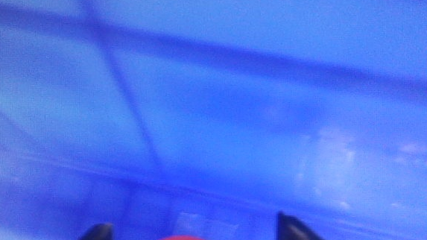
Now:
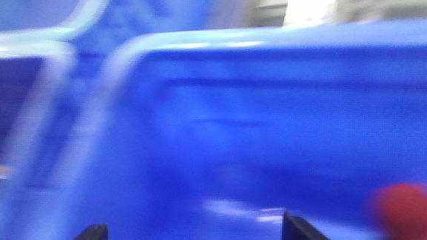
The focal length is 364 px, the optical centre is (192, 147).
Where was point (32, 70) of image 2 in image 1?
out of view
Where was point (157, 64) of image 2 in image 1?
out of view
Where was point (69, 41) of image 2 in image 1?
out of view
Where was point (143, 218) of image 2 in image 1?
out of view
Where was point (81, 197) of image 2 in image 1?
out of view
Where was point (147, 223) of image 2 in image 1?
out of view
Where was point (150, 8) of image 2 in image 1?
out of view
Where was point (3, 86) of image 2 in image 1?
out of view
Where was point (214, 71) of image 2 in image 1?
out of view
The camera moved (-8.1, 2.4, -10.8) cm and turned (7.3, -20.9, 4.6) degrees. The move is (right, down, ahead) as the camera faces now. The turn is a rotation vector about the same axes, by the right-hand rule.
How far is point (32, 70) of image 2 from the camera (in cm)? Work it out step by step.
In image 1: out of view, so can't triangulate
Depth ≈ 27.1 cm
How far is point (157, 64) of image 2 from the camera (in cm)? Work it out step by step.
In image 1: out of view, so can't triangulate
Depth ≈ 23.7 cm
